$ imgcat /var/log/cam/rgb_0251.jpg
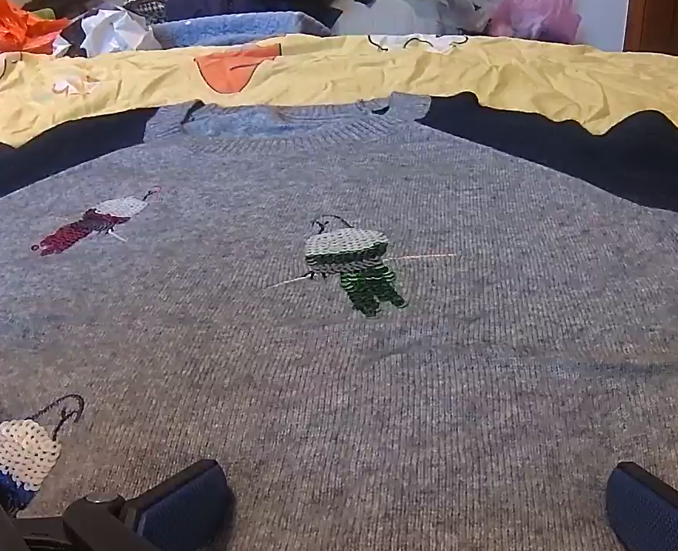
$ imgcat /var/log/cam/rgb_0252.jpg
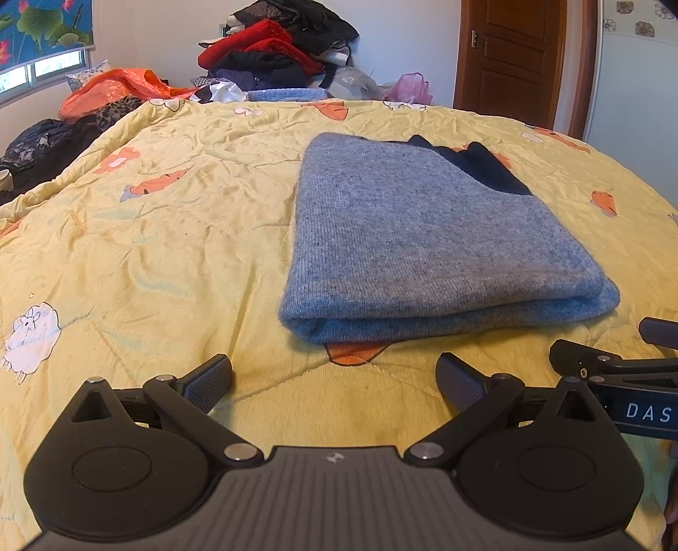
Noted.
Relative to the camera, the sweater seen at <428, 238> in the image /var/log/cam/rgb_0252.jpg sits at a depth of 192 millimeters.
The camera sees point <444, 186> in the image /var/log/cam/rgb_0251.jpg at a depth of 282 millimeters.
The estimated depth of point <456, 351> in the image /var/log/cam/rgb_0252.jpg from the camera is 155 millimeters.
